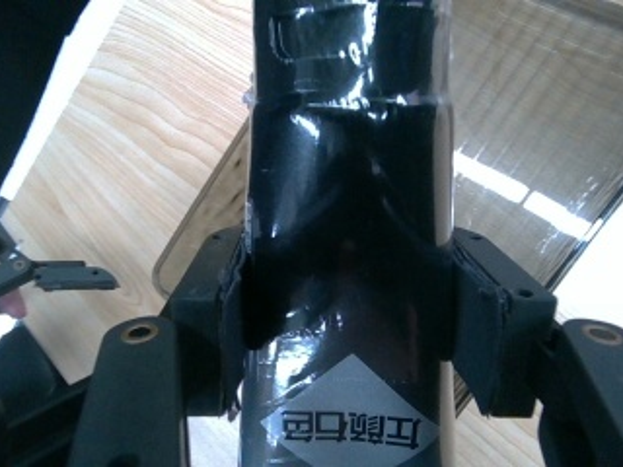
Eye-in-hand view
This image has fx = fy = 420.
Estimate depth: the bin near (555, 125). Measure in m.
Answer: 0.229 m
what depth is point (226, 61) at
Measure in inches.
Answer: 12.4 in
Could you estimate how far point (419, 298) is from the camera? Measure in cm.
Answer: 8.2 cm
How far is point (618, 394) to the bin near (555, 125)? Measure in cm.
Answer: 21.1 cm
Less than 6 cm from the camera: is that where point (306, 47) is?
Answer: no
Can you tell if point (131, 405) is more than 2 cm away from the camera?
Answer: yes
